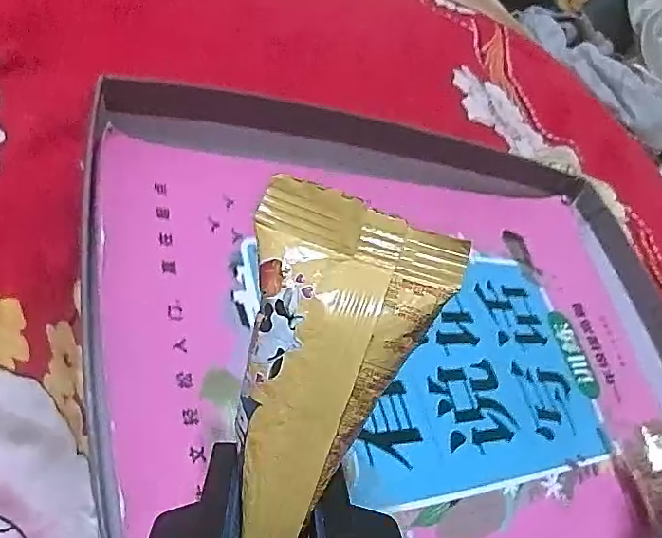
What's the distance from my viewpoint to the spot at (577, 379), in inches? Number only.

10.7

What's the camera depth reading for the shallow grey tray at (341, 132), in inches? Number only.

11.1

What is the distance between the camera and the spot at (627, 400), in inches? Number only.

11.0

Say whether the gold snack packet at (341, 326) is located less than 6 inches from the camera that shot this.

Yes.

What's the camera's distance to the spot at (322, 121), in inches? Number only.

10.8

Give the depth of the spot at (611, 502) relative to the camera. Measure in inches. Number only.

9.0

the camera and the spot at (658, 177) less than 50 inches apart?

Yes.

